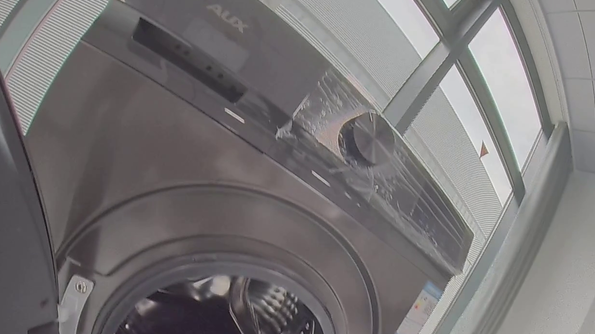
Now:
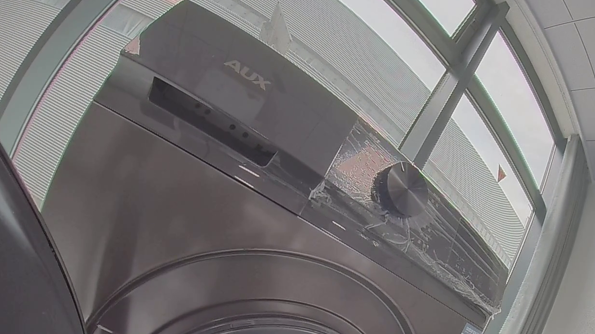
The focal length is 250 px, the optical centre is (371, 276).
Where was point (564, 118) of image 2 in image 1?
[554, 105]
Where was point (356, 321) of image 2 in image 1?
[318, 265]
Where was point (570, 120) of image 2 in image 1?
[559, 107]
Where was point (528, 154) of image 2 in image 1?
[513, 134]
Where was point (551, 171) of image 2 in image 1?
[535, 155]
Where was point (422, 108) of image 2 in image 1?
[411, 75]
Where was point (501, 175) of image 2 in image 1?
[484, 152]
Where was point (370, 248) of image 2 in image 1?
[336, 194]
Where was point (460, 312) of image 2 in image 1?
[421, 268]
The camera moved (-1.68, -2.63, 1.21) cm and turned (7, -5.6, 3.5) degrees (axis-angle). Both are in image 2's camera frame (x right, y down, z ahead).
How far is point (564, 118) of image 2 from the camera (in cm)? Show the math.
Match in image 1: (554, 105)
Lens distortion: too large to triangulate
Depth ~ 171.4 cm
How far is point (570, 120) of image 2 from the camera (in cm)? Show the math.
Match in image 1: (559, 107)
Lens distortion: too large to triangulate
Depth ~ 169.1 cm
